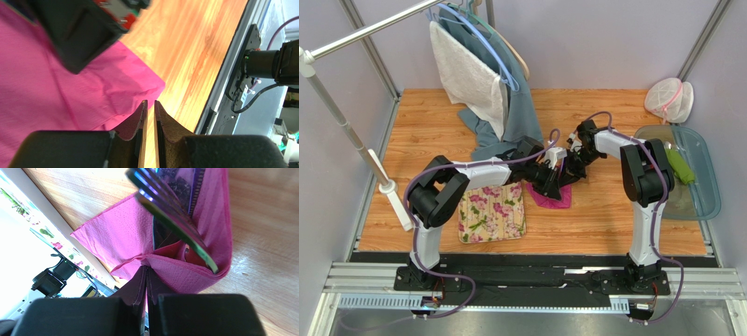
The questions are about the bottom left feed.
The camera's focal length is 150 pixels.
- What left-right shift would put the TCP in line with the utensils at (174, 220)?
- 13 millimetres to the right
